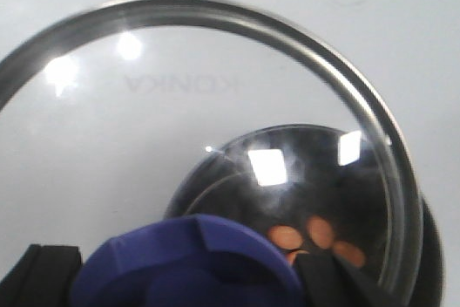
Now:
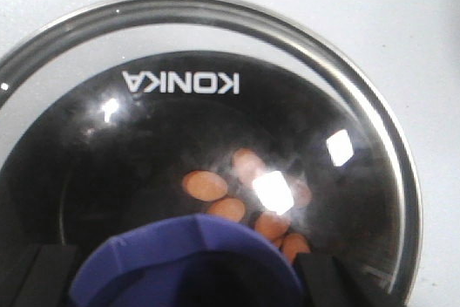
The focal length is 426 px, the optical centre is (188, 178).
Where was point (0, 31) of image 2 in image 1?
[160, 115]
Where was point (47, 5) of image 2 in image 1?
[195, 105]
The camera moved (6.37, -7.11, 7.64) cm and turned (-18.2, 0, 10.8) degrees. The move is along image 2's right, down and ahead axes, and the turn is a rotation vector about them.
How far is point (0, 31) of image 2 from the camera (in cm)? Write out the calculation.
Match in image 1: (160, 115)
Lens distortion: small
Corrected for the turn = (160, 115) rotated by (18.2, 0, -10.8) degrees = (131, -27)
Disparity in x = 131 − 0 = 131 px
Pixels from centre = 131 − 188 = -57 px
Depth = (focal length × move right − pixels from centre × move ahead) ÷ disparity = (426 × 6.37 − (-57) × 7.64) ÷ 131 = (2713.62 − (-435.48)) ÷ 131 = 3149.1 ÷ 131 = 24.0 cm
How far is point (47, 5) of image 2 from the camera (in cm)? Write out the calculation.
Match in image 1: (195, 105)
Lens distortion: small
Corrected for the turn = (195, 105) rotated by (18.2, 0, -10.8) degrees = (167, -47)
Disparity in x = 167 − 47 = 120 px
Pixels from centre = 167 − 188 = -21 px
Depth = (focal length × move right − pixels from centre × move ahead) ÷ disparity = (426 × 6.37 − (-21) × 7.64) ÷ 120 = (2713.62 − (-160.44)) ÷ 120 = 2874.06 ÷ 120 = 24.0 cm
